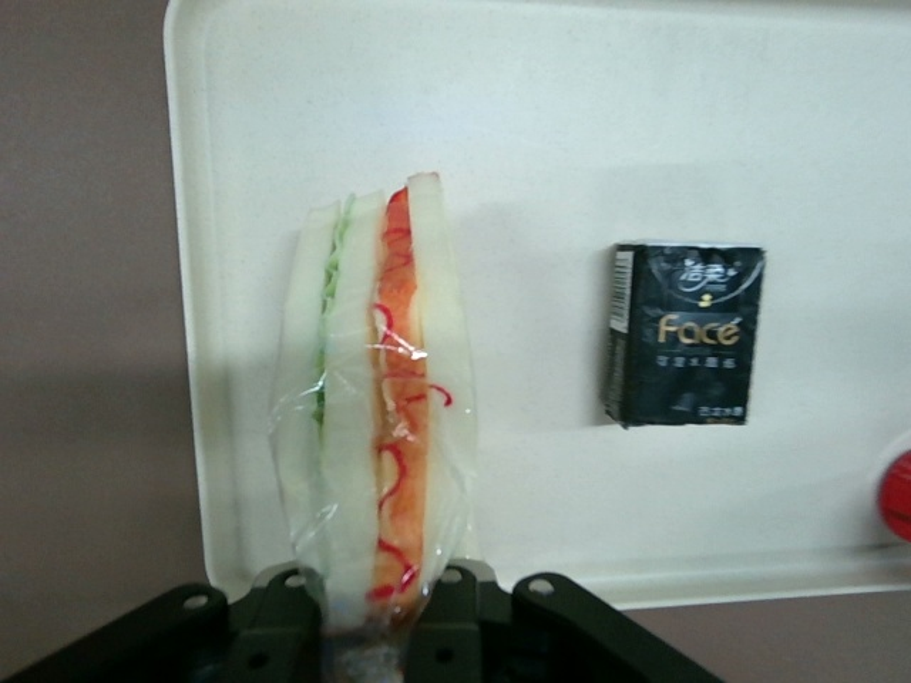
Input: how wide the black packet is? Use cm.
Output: ~5.4 centimetres
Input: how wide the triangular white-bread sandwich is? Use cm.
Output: ~4.8 centimetres
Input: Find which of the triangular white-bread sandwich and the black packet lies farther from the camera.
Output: the black packet
